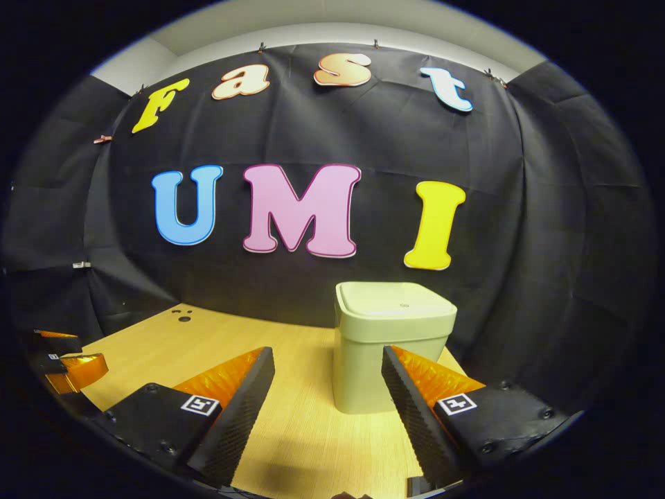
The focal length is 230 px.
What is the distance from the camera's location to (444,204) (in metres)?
0.59

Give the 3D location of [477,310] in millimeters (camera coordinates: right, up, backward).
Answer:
(546, -251, -680)

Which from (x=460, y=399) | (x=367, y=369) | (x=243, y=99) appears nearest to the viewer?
(x=460, y=399)

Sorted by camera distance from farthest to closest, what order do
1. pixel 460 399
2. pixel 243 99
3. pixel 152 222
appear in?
pixel 152 222, pixel 243 99, pixel 460 399

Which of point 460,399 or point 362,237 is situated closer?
point 460,399

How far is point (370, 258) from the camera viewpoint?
0.67m

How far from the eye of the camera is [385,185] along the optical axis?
599 mm

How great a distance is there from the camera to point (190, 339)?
56.7cm

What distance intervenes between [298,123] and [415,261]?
0.60 m

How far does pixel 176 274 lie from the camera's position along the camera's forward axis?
2.388ft

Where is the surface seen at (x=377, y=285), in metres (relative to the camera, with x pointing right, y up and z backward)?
(0.095, -0.087, -0.461)

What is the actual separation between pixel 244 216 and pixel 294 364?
51.6 cm

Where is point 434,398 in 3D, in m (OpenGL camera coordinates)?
(0.048, -0.076, -0.072)

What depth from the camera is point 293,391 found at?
1.372ft

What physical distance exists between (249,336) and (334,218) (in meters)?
0.52

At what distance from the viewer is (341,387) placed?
0.33 metres

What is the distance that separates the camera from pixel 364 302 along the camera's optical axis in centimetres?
34.4

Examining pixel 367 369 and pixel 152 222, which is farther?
pixel 152 222

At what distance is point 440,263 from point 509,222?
12.52 inches

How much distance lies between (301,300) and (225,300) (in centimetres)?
31.9

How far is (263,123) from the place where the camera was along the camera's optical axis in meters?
0.57

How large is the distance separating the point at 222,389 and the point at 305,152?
648 mm

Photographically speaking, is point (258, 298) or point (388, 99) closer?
point (388, 99)
